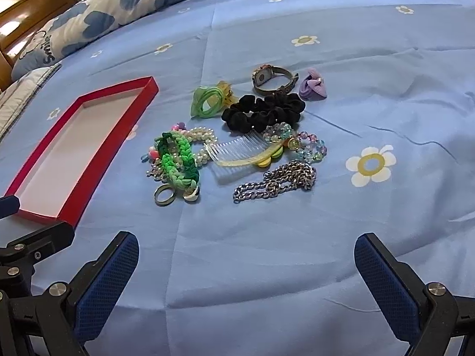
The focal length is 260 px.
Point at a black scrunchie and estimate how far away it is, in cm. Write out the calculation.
Position in the image: (271, 110)
Endpoints: (221, 116), (304, 107)
Span in pixels = √((304 − 221)² + (116 − 107)²) = 83 px
Real span ≈ 9.4 cm
Depth = focal length × real span / span in pixels = 260 × 9.4 / 83 = 29.4 cm
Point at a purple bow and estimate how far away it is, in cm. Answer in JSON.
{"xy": [313, 87], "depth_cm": 30.1}
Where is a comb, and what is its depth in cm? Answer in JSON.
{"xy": [247, 150], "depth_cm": 27.2}
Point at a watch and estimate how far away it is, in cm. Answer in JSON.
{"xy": [266, 72], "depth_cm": 35.9}
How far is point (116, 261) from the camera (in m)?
0.088
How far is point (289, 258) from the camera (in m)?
0.179
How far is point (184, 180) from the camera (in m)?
0.241
